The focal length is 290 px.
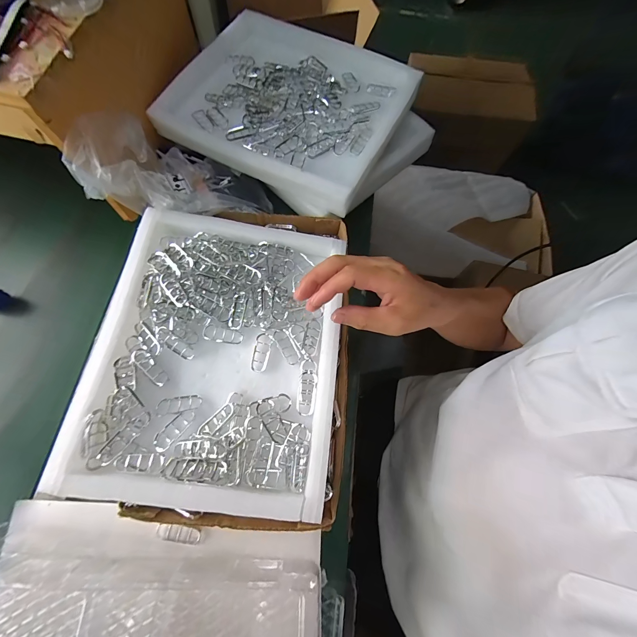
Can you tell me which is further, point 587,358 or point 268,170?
point 268,170

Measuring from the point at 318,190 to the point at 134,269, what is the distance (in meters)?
0.27

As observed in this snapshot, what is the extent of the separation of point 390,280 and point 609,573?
0.27 meters

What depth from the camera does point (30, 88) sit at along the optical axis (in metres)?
0.30

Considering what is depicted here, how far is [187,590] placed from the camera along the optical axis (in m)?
0.29

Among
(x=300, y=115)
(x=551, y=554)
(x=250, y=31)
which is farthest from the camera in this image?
(x=250, y=31)

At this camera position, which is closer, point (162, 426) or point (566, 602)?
point (566, 602)

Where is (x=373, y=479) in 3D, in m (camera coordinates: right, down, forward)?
(0.127, 0.367, 0.672)

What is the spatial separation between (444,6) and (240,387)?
239.8 cm

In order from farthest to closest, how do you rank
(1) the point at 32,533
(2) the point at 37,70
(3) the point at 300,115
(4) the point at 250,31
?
(4) the point at 250,31, (3) the point at 300,115, (1) the point at 32,533, (2) the point at 37,70

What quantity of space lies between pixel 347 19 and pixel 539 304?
925mm

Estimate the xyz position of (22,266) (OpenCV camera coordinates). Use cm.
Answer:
(-53.6, -9.3, 53.1)

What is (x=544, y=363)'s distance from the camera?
0.922ft

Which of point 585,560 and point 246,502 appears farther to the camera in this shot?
point 246,502

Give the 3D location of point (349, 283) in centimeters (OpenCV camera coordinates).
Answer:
(2.9, -3.3, 27.3)

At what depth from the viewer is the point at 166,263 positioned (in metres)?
0.39

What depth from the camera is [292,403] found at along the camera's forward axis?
1.178 feet

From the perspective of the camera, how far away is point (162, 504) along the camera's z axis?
11.65 inches

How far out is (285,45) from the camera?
0.53 m

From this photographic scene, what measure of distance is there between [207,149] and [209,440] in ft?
1.39

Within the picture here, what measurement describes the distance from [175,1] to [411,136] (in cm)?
46.6

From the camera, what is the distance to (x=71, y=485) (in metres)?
0.29

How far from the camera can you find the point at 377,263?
0.28m
